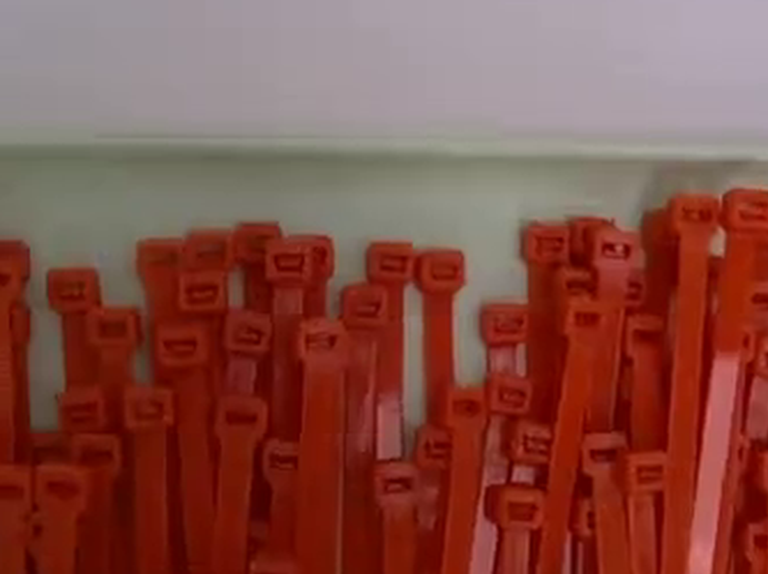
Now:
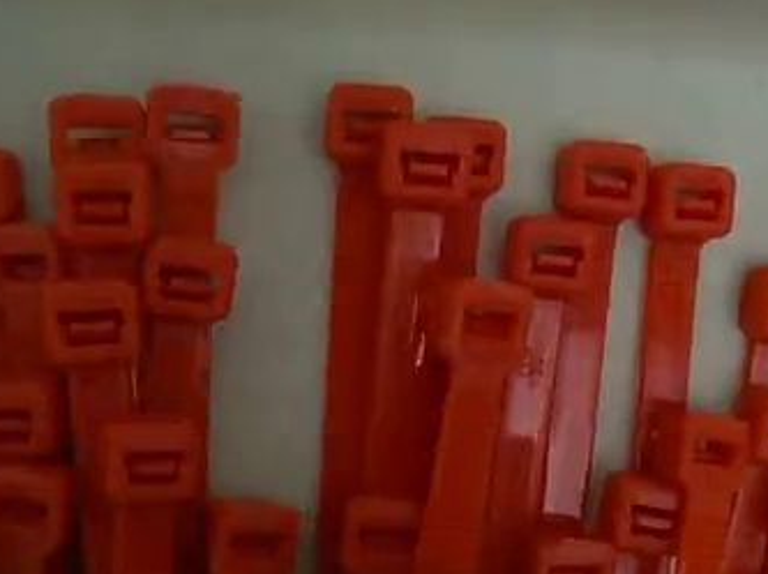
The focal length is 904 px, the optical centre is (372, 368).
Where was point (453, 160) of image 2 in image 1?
[301, 257]
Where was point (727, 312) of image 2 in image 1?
[474, 330]
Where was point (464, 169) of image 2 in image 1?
[308, 262]
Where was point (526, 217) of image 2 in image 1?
[350, 286]
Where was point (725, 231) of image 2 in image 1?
[461, 285]
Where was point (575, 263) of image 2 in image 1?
[377, 310]
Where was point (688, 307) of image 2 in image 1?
[448, 328]
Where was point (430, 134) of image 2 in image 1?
[289, 245]
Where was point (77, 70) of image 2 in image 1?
[101, 226]
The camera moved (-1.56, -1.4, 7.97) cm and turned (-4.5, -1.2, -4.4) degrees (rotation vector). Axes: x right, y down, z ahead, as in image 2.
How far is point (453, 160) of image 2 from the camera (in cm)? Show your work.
Match in image 1: (301, 257)
Lens distortion: small
Corrected for the turn = (301, 257) rotated by (4.5, 1.2, 4.4) degrees = (331, 180)
Parallax in x = 331 - 453 = -122 px
Pixels from centre = 331 - 372 = -41 px
Depth = (focal length × move right - pixels from centre × move ahead) / parallax = (904 × (-1.56) - (-41) × 7.97) / (-122) = (-1410.24 - (-326.77)) / (-122) = -1083.47 / (-122) = 8.9 cm
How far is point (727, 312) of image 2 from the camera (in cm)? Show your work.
Match in image 1: (474, 330)
Lens distortion: small
Corrected for the turn = (474, 330) rotated by (4.5, 1.2, 4.4) degrees = (499, 267)
Parallax in x = 499 - 727 = -228 px
Pixels from centre = 499 - 372 = 127 px
Depth = (focal length × move right - pixels from centre × move ahead) / parallax = (904 × (-1.56) - 127 × 7.97) / (-228) = (-1410.24 - 1012.19) / (-228) = -2422.43 / (-228) = 10.6 cm
